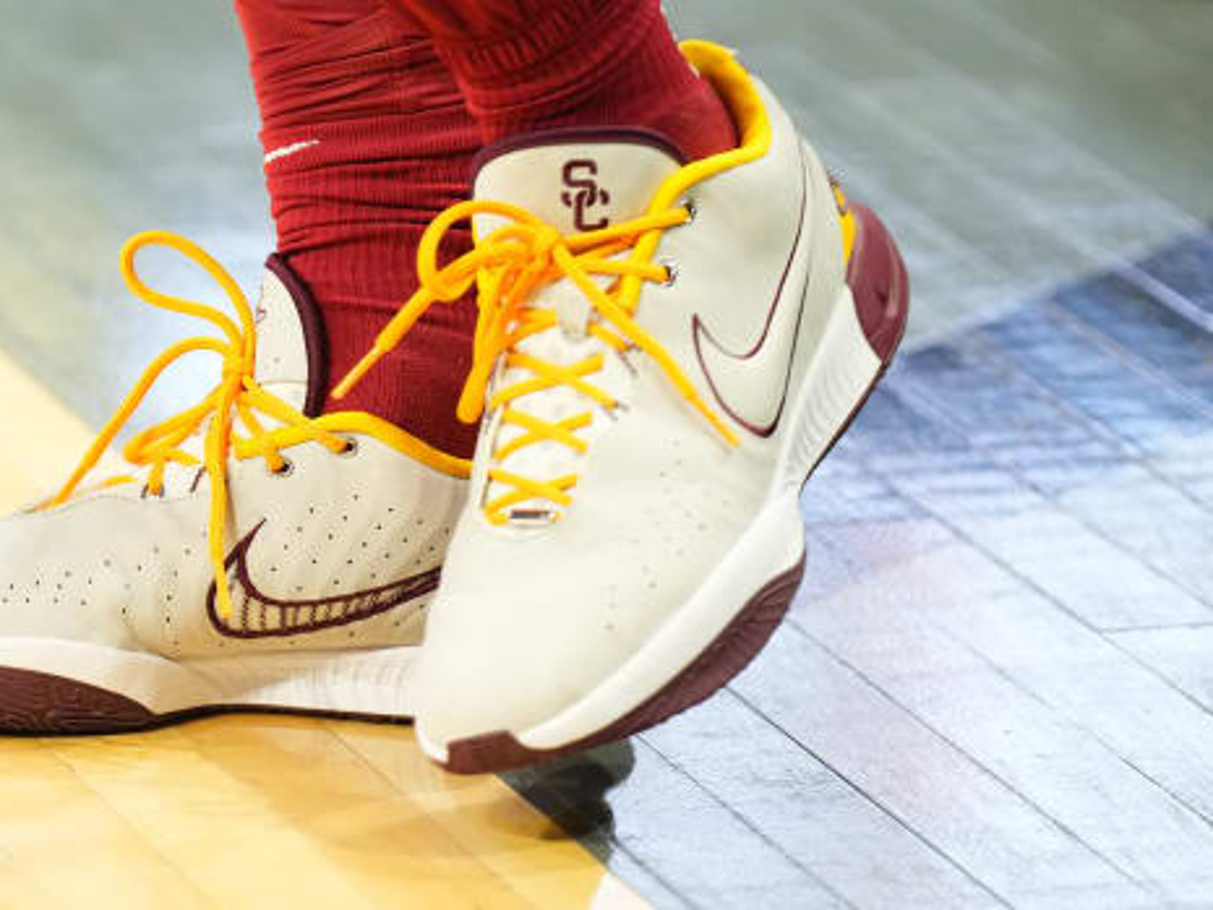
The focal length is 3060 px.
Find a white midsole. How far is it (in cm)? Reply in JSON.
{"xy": [173, 674], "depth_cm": 109.4}
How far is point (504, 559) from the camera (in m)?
0.985
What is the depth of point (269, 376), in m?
1.100
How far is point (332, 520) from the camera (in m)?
1.072
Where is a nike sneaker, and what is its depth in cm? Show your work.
Position in the image: (637, 418)
Opposite edges: (528, 762), (752, 79)
Size in pixels = sqrt((752 - 528)^2 + (762 - 79)^2) = 719 px
Actual size: about 23.7 cm
Distance from the camera = focal length * actual size / size in pixels = 3060 * 23.7 / 719 = 100.9 cm
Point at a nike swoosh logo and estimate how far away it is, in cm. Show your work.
Position in the image: (765, 355)
Opposite edges: (736, 421), (807, 176)
Size in pixels = sqrt((807 - 736)^2 + (421 - 176)^2) = 255 px
Actual size: about 8.5 cm
Distance from the camera = focal length * actual size / size in pixels = 3060 * 8.5 / 255 = 102.0 cm
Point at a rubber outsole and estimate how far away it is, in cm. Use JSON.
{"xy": [3, 692], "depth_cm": 107.7}
